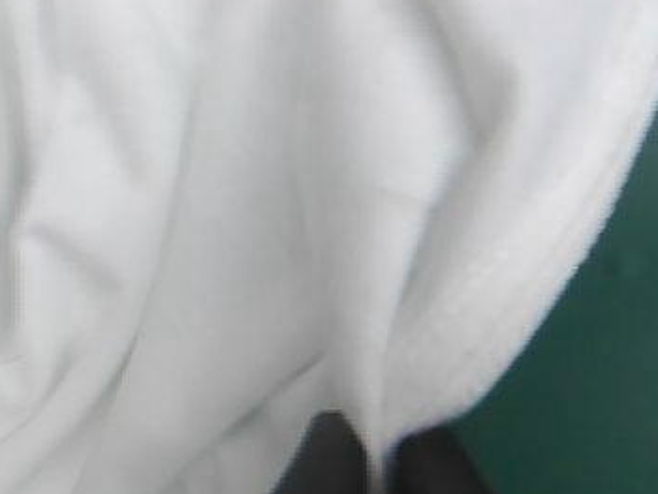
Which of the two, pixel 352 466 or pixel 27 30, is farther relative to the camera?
pixel 27 30

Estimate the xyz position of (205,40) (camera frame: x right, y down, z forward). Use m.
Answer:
(-0.022, -0.037, 0.165)

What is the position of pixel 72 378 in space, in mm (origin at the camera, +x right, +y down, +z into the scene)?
(-50, 26, 184)

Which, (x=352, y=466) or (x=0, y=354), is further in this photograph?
(x=0, y=354)

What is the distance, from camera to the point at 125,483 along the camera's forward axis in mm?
179

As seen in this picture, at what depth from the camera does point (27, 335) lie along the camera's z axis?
7.19 inches

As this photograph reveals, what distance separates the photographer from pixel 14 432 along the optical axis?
18.7 centimetres

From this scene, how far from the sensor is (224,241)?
0.17m

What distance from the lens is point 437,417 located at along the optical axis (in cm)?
12.5

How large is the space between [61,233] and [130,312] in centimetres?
2.0

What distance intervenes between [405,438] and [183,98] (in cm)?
8.4

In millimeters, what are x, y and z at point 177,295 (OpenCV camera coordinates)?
(-28, 9, 171)

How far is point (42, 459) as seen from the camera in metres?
0.19

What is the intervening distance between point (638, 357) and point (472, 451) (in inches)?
1.55

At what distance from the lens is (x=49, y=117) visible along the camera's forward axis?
17.5cm

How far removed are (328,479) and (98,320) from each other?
0.09m

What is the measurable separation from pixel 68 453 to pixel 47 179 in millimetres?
55

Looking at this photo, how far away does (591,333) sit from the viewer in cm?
18.7

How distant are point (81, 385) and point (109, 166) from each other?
0.04m

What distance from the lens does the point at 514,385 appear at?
192 millimetres

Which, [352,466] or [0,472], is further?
[0,472]
